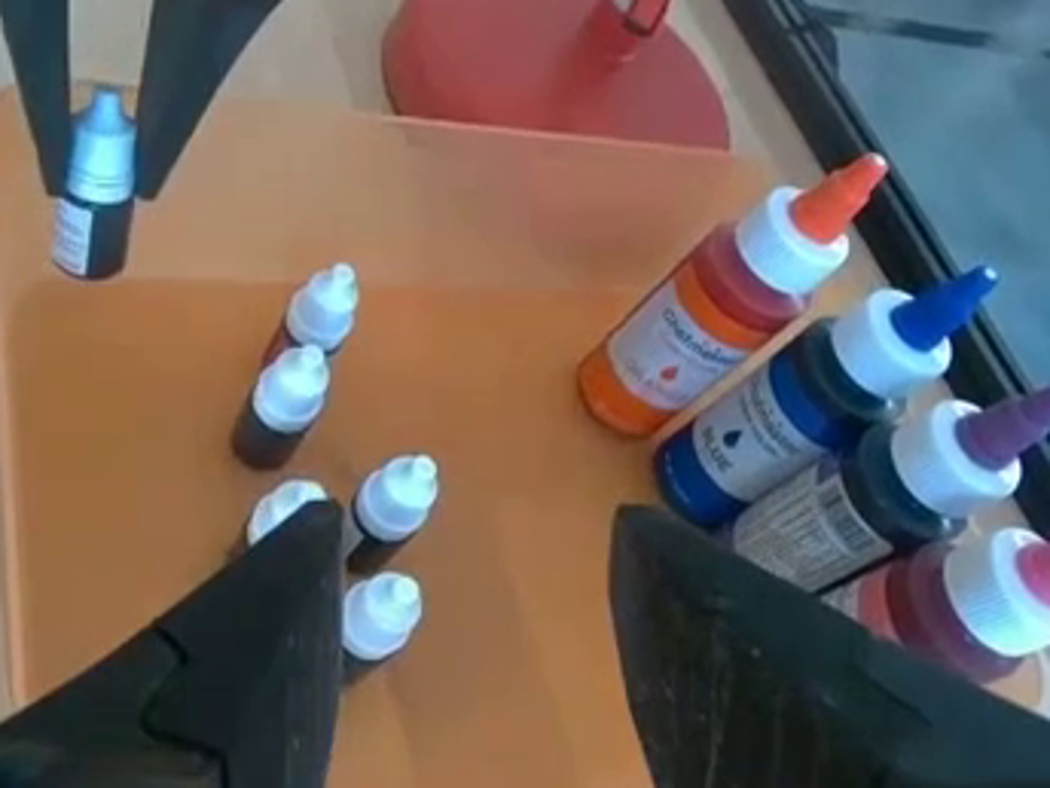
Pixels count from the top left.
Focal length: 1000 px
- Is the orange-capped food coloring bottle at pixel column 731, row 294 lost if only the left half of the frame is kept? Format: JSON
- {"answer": "yes"}
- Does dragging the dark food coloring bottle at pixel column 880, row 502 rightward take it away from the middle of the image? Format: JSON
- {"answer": "yes"}
